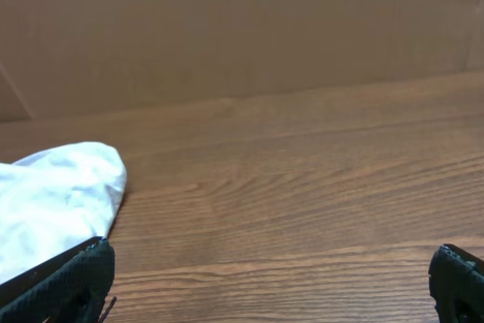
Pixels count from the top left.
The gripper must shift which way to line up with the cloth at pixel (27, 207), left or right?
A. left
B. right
A

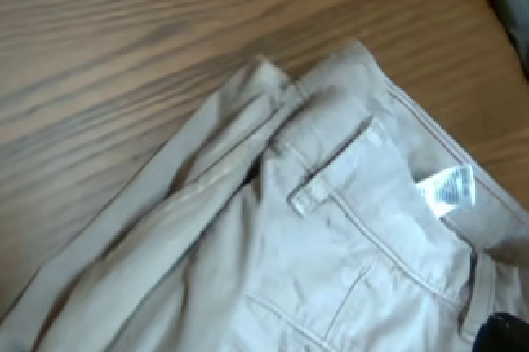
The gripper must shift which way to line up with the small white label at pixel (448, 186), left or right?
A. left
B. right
B

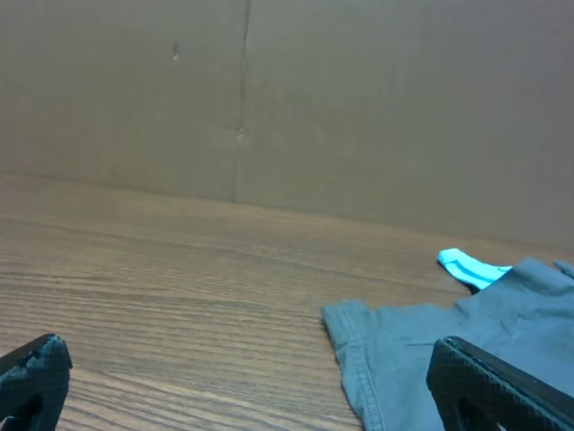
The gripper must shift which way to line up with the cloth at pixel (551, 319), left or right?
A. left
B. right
B

